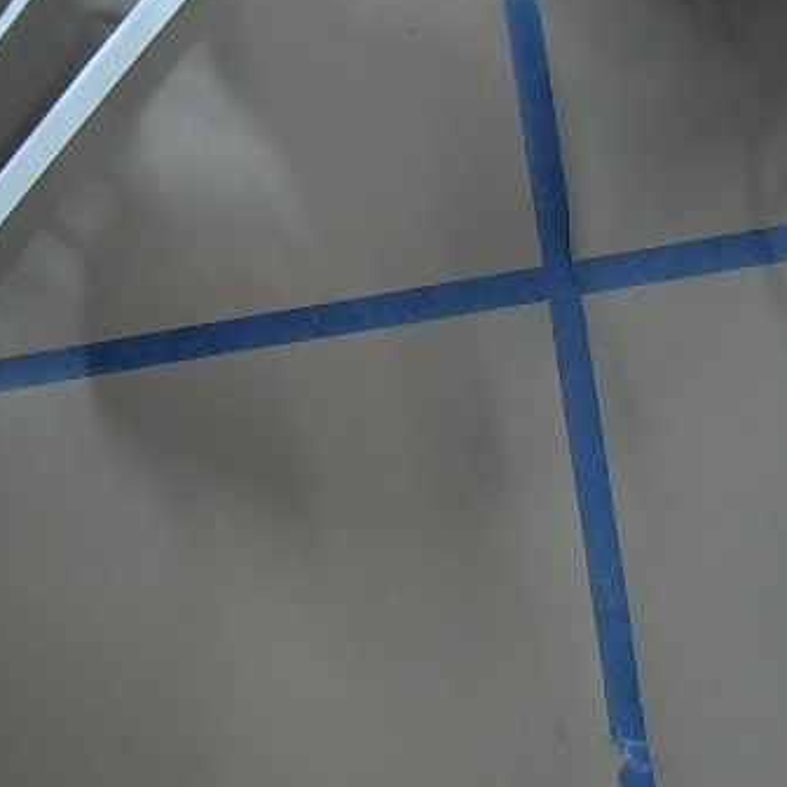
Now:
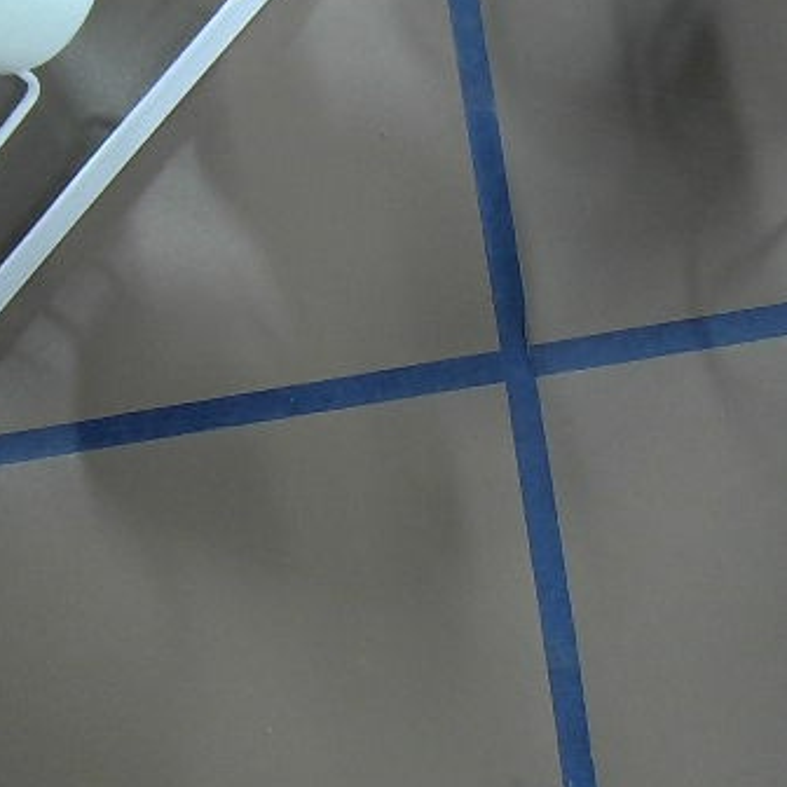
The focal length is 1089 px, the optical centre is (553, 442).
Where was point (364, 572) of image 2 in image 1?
[395, 507]
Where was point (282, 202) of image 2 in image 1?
[303, 104]
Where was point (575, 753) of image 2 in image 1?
[623, 699]
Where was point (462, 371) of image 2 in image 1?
[501, 289]
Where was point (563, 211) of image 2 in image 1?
[612, 113]
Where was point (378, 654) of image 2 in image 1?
[411, 594]
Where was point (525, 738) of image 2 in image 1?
[570, 684]
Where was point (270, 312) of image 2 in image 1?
[292, 225]
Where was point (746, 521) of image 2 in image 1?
out of view
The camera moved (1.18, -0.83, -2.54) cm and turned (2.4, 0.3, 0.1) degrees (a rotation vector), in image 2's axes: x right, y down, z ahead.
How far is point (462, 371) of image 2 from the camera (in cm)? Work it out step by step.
In image 1: (501, 289)
Lens distortion: small
Corrected for the turn = (501, 289) rotated by (-2.4, -0.3, -0.1) degrees = (495, 335)
Disparity in y = 335 - 371 = -36 px
Pixels from centre = 335 - 442 = -107 px
Depth = (focal length * move down - pixels from centre * move ahead) / disparity = (1089 * (-0.83) - (-107) * (-2.54)) / (-36) = (-903.87 - 271.78) / (-36) = -1175.65 / (-36) = 32.7 cm
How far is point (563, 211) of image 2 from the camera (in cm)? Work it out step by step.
In image 1: (612, 113)
Lens distortion: small
Corrected for the turn = (612, 113) rotated by (-2.4, -0.3, -0.1) degrees = (605, 162)
Disparity in y = 162 - 211 = -49 px
Pixels from centre = 162 - 442 = -280 px
Depth = (focal length * move down - pixels from centre * move ahead) / disparity = (1089 * (-0.83) - (-280) * (-2.54)) / (-49) = (-903.87 - 711.2) / (-49) = -1615.07 / (-49) = 33.0 cm
